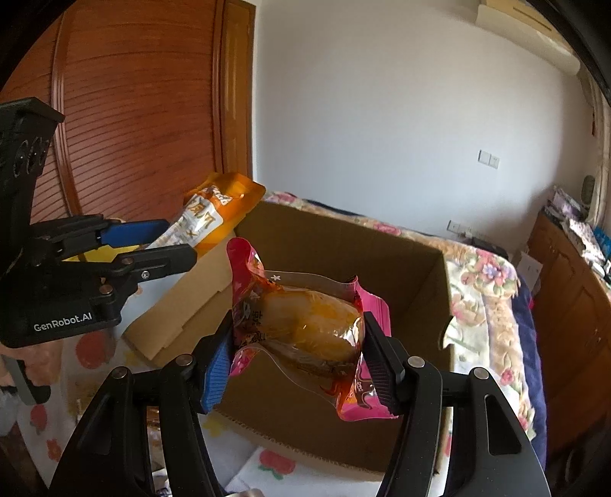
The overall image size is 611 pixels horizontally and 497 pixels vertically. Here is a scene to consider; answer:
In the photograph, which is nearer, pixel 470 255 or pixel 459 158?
pixel 470 255

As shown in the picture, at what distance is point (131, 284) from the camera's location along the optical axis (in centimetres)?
10.1

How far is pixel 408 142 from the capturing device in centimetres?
139.0

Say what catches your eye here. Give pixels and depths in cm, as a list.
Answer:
- wooden door (133,107): 51.7 cm
- cardboard box (420,275): 25.2 cm
- pink snack packet (306,324): 8.3 cm

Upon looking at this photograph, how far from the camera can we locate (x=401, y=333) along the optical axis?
25.7 cm

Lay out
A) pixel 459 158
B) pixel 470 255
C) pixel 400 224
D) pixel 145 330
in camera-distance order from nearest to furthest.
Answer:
pixel 145 330, pixel 470 255, pixel 459 158, pixel 400 224

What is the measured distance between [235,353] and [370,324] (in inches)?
2.33

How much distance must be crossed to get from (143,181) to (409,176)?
162.6 centimetres

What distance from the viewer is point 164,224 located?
165 mm

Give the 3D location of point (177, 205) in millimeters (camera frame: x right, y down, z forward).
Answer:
(-500, -196, 864)

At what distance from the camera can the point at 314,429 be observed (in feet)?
0.60

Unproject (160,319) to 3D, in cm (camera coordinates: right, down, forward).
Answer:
(-16.6, 7.9, 24.0)

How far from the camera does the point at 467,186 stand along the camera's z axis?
1.32 metres

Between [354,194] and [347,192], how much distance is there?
61 millimetres

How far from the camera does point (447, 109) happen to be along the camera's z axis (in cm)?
112.3

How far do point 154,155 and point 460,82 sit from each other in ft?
5.89

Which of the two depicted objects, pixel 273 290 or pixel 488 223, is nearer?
pixel 273 290

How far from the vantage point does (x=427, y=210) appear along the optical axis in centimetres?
157.5
